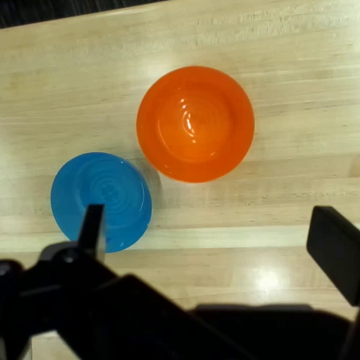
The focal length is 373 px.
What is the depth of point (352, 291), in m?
0.13
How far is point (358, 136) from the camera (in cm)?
39.7
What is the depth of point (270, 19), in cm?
38.7
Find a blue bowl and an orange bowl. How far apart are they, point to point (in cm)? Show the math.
Blue bowl: pixel (118, 189), depth ≈ 45.9 cm
Orange bowl: pixel (195, 124), depth ≈ 42.7 cm
Difference in the image plane ≈ 11.7 cm
Depth difference = 45.9 - 42.7 = 3.2 cm
Distance = sqrt(difference in the image plane^2 + depth difference^2) = sqrt(11.7^2 + 3.2^2) = 12.1 cm
